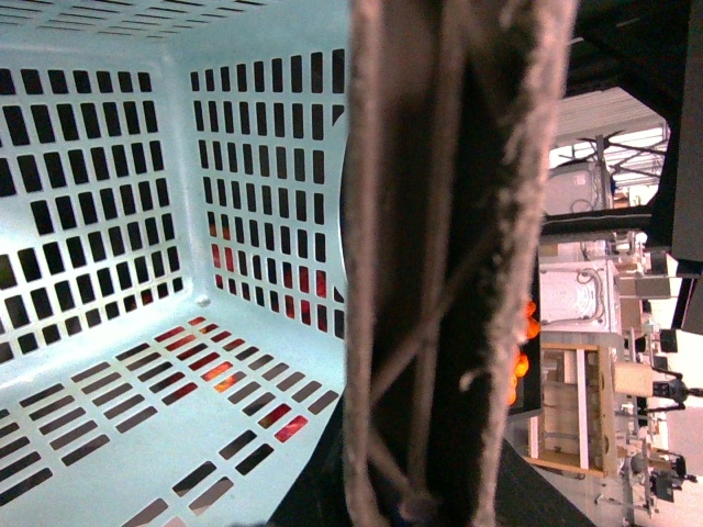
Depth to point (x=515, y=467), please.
Point (x=515, y=467) sits about 6.0 centimetres away.
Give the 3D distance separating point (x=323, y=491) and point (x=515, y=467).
roughly 2.7 centimetres
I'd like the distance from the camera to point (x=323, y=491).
Looks like 5.4 centimetres.
